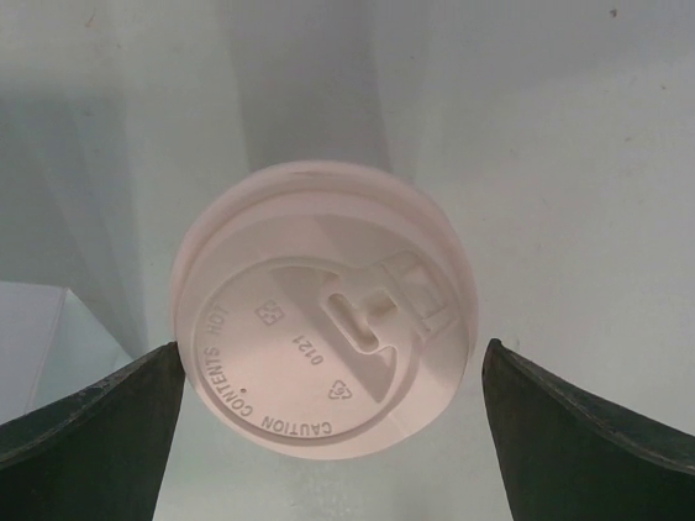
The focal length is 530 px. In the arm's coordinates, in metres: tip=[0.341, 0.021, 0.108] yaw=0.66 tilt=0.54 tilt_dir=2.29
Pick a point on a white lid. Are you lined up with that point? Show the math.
White lid: pixel (328, 308)
Spot straight below the gripper: (330, 356)
Error right in the image ≈ -0.001 m
Error up in the image ≈ 0.016 m
Image right, in the arm's axes = (cos(yaw), sin(yaw)) = (cos(0.66), sin(0.66)) = (0.790, 0.613)
Image up, in the arm's axes = (-sin(yaw), cos(yaw)) = (-0.613, 0.790)
Move = error right × image right + error up × image up = -0.001 × (0.790, 0.613) + 0.016 × (-0.613, 0.790) = (-0.011, 0.012) m
New position = tip + move = (0.341, 0.021) + (-0.011, 0.012) = (0.330, 0.033) m
Distance to move = √((-0.011)² + 0.012²) = 0.016 m
Lined up (within 0.02 m)? 0.016 < 0.02, so yes
